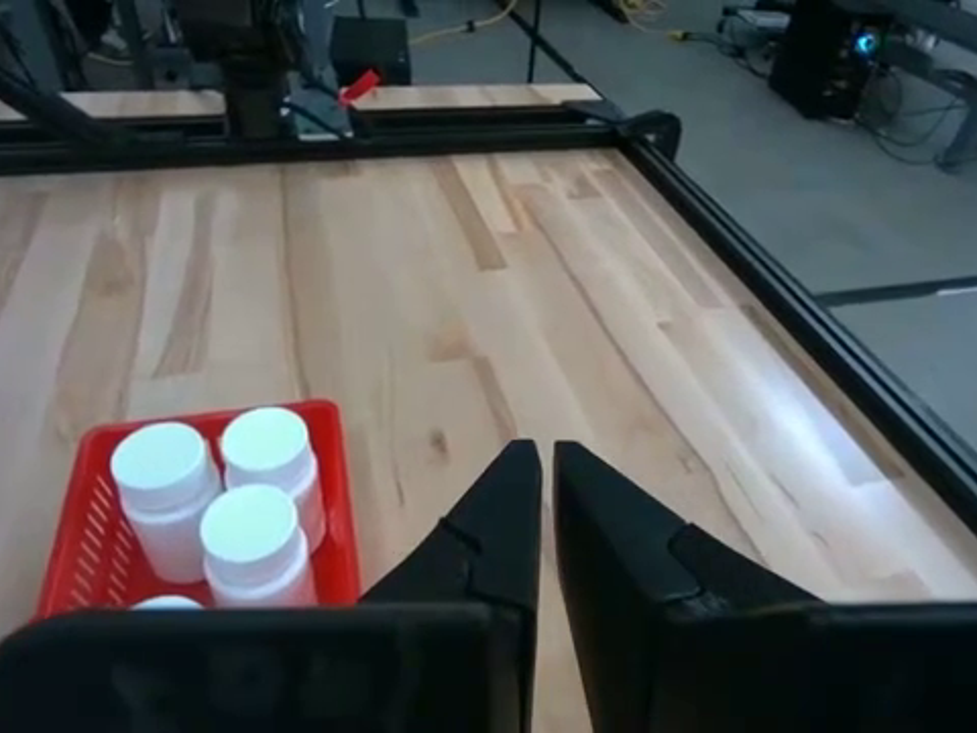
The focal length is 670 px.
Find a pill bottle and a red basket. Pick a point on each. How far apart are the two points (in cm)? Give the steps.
Pill bottle: at (267, 450), depth: about 27.7 cm
Red basket: at (100, 577), depth: about 27.6 cm
Offset across the image: about 8.8 cm
Depth offset = 27.7 - 27.6 = 0.1 cm
Distance = sqrt(offset across the image^2 + depth offset^2) = sqrt(8.8^2 + 0.1^2) = 8.8 cm
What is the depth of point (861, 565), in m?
0.346
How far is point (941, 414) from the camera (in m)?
1.719
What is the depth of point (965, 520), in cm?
37.2
